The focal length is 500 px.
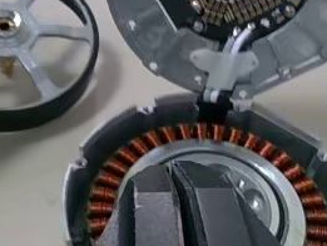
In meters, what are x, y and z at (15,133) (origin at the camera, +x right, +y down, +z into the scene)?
(-0.062, 0.004, 0.201)

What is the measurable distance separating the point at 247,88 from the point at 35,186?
0.282 ft

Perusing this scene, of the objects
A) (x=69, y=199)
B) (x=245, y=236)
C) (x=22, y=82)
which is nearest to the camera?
(x=245, y=236)

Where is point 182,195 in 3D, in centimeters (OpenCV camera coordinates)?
(0.3, 1.2, 8.3)

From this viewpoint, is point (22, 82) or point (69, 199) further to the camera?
point (22, 82)

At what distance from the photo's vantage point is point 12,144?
0.647 ft

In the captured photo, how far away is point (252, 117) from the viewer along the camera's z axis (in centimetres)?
17.7

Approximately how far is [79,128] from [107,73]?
35mm

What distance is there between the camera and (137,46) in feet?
0.570

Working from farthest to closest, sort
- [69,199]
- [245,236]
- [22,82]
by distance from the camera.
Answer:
[22,82] > [69,199] > [245,236]

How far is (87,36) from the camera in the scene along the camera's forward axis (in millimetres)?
216

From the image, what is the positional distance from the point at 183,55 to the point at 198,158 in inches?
1.45

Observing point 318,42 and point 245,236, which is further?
point 318,42

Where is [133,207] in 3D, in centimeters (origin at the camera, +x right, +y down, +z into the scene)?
(-0.5, 1.3, 7.8)

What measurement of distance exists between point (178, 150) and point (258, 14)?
53 millimetres

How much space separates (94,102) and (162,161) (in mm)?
63

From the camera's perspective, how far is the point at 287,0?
0.168m

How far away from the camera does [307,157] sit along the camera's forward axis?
17.4 cm

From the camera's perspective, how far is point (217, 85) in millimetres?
174

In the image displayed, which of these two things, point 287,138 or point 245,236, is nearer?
point 245,236

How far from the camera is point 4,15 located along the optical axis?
0.205m

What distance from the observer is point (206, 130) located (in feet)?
0.570
